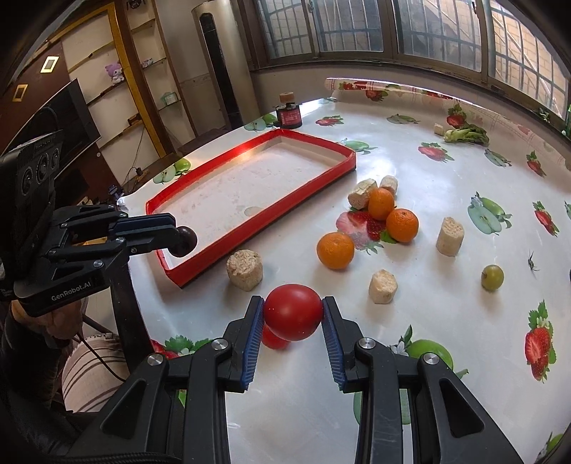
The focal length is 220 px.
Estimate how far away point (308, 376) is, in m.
0.149
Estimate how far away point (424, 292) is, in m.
0.175
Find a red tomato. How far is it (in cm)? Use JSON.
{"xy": [292, 312], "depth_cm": 10.3}
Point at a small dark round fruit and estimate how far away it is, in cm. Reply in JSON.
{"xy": [183, 241], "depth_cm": 16.4}
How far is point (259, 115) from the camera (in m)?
1.913
